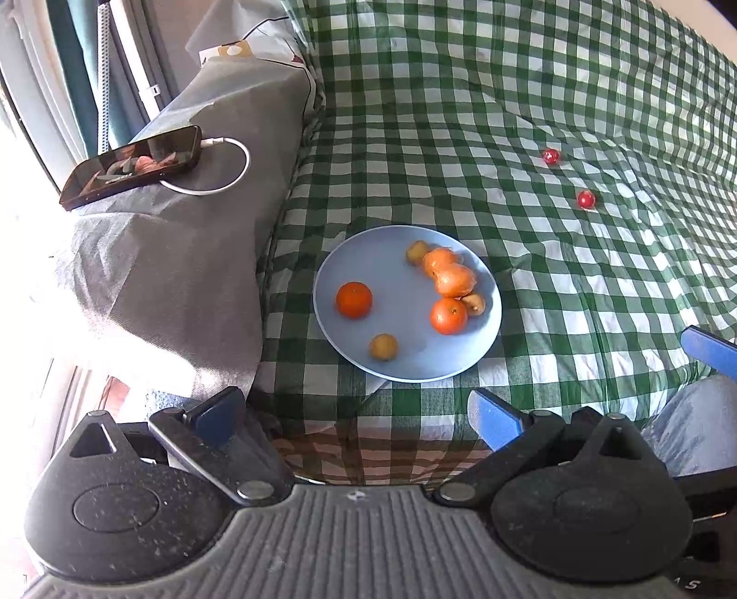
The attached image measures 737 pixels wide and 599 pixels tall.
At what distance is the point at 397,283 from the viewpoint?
0.382m

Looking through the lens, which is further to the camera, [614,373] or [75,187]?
[614,373]

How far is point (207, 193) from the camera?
273 mm

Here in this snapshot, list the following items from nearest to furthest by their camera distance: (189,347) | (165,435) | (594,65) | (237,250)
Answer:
(165,435) → (189,347) → (237,250) → (594,65)

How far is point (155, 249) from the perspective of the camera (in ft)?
0.772

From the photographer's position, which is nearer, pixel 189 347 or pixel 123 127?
pixel 189 347

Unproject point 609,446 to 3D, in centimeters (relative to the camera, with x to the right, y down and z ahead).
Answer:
(7.2, 4.0, 7.3)

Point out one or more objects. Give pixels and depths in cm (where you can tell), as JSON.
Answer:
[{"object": "pale blue plate", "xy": [396, 364], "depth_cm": 32.4}, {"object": "green-and-white checked cloth", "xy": [507, 115], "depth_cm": 56.5}, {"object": "white charging cable", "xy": [246, 167]}, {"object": "grey pillow", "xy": [184, 277], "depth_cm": 24.6}, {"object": "dark phone", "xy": [131, 166], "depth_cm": 25.9}]

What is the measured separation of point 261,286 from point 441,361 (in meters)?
0.209

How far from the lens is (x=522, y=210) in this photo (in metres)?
0.465

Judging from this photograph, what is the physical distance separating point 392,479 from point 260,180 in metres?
0.350

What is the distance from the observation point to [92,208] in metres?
0.238

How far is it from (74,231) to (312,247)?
0.907 feet

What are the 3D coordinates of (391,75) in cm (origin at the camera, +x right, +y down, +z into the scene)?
(6.5, -46.5, 57.6)

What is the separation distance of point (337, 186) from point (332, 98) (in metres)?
0.275

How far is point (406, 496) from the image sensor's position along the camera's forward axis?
0.059 metres

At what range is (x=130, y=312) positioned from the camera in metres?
0.208

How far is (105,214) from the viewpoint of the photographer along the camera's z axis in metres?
0.233
